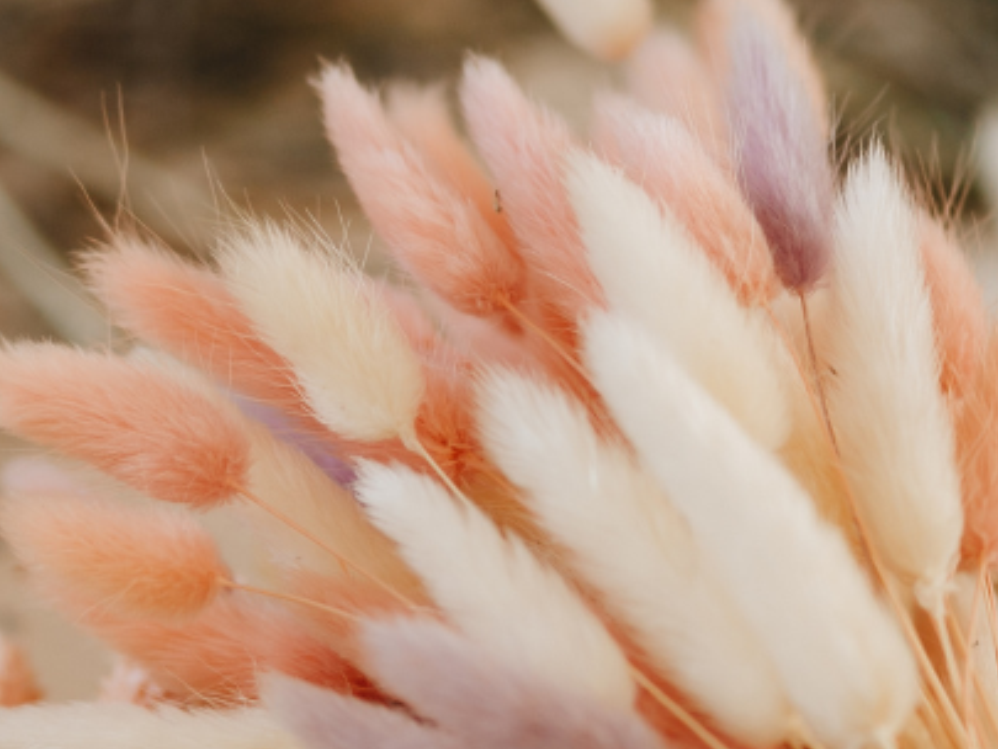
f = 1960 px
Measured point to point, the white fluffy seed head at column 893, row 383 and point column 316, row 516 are 6.7 centimeters apart.
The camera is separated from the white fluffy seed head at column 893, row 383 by 20.5 centimeters.
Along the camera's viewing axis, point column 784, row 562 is 19.0 centimeters out.
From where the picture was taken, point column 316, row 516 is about 22.7 centimeters away.
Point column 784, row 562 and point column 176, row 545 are 7.0 centimeters apart.
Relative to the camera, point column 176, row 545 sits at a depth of 21.9 centimeters.
